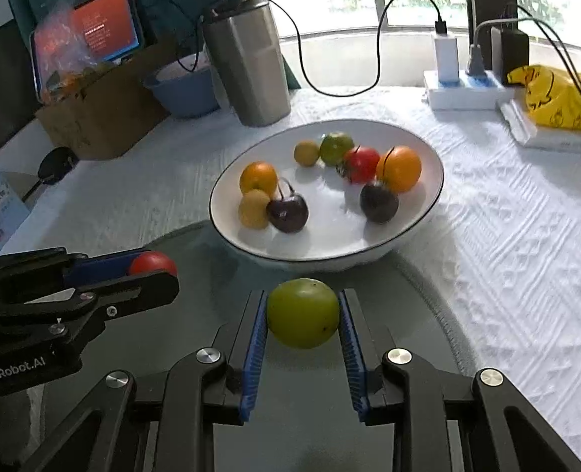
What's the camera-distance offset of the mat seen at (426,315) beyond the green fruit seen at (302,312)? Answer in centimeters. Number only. 5.0
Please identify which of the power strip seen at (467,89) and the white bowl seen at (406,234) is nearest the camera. white bowl
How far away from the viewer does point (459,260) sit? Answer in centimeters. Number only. 17.7
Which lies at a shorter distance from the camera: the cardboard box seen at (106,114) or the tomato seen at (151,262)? tomato
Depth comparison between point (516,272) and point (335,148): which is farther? point (335,148)
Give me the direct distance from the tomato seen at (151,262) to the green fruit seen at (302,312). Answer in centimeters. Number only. 9.5
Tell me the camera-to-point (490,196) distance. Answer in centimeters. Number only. 20.2
